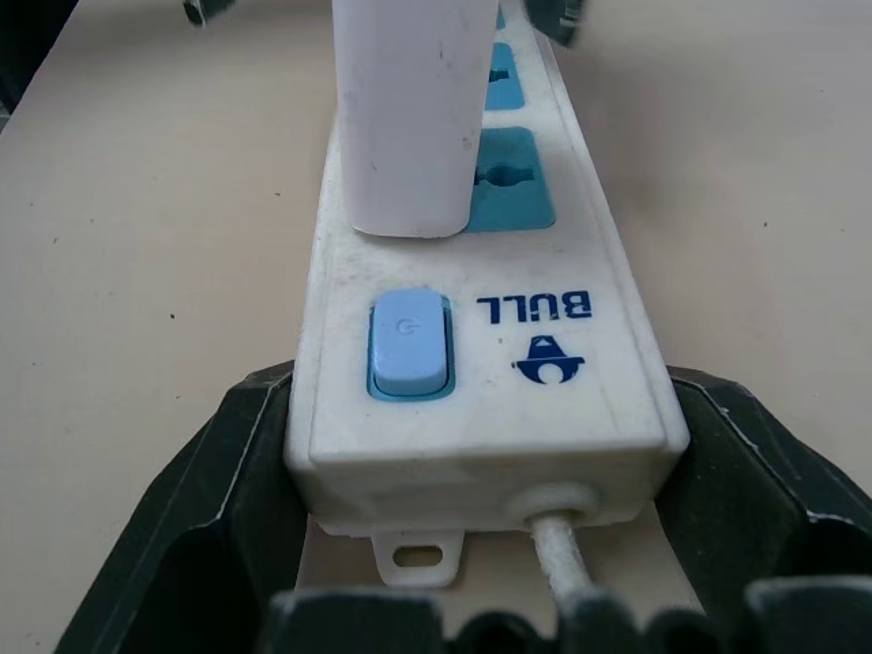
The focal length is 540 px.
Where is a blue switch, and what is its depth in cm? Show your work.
Location: (409, 339)
Edge pixels: (371, 342), (446, 342)
Apparent span = 446 − 371 = 75 px
Actual span ≈ 1.1 cm
Depth = focal length × actual span / apparent span = 540 × 1.1 / 75 = 7.9 cm
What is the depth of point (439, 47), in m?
0.073
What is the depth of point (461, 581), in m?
0.095
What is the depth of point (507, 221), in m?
0.097
